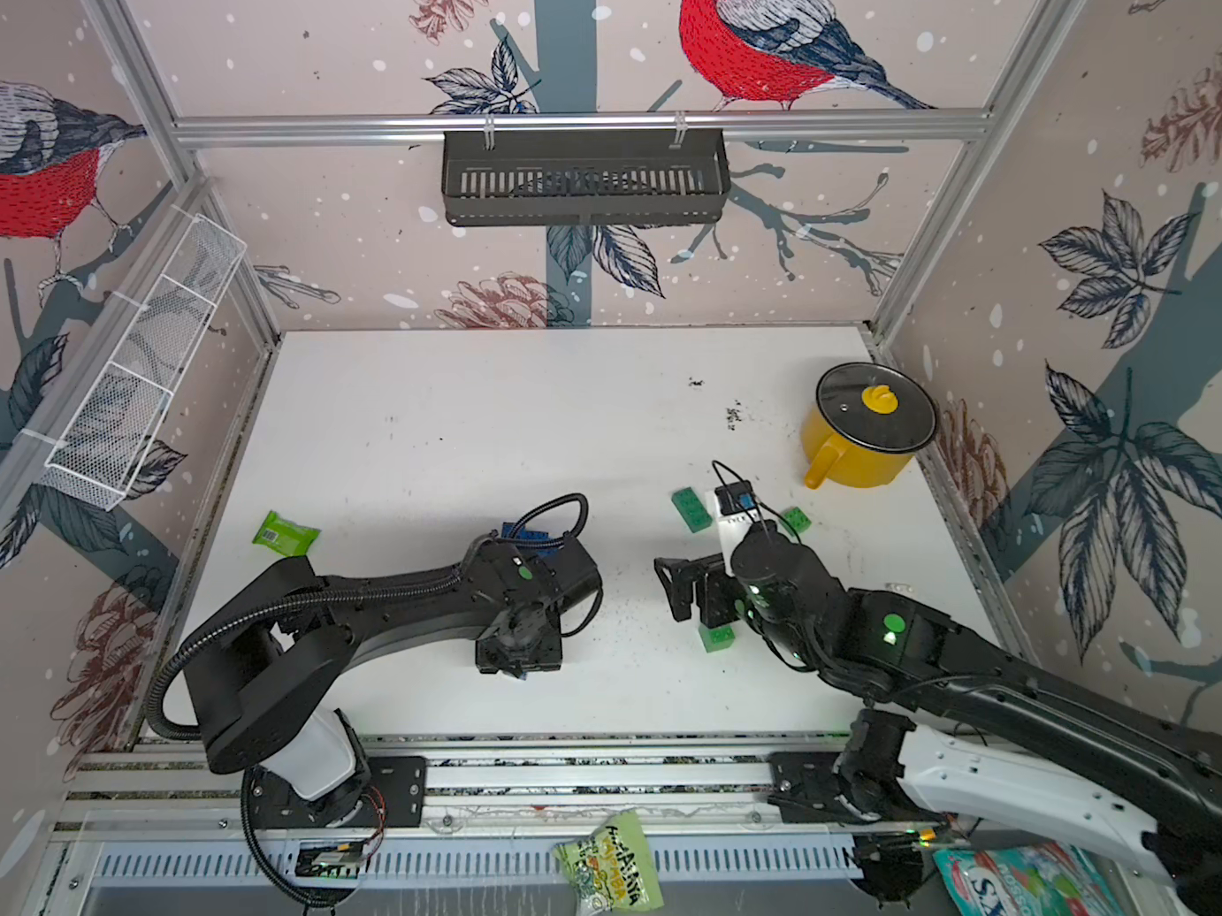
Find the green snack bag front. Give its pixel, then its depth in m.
(607, 871), 0.689 m
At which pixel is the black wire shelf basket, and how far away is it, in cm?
(492, 178), 95.4 cm
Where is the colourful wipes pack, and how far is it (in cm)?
(1057, 881), 66.7 cm
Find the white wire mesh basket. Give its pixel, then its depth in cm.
(108, 438), 81.2 cm
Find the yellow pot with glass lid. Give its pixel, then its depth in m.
(866, 422), 0.958 m
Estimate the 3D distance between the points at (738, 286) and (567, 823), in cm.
89.7
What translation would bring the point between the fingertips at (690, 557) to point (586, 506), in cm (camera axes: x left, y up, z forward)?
12.4, 6.3, -0.9
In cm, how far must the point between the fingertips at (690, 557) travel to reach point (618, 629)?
18.1
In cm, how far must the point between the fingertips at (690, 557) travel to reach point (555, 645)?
18.9
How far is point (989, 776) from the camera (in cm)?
57.6
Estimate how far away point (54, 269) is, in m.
0.763
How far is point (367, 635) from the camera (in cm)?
47.0
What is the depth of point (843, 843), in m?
0.717
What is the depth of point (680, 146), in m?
0.943
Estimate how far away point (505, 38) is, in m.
0.880
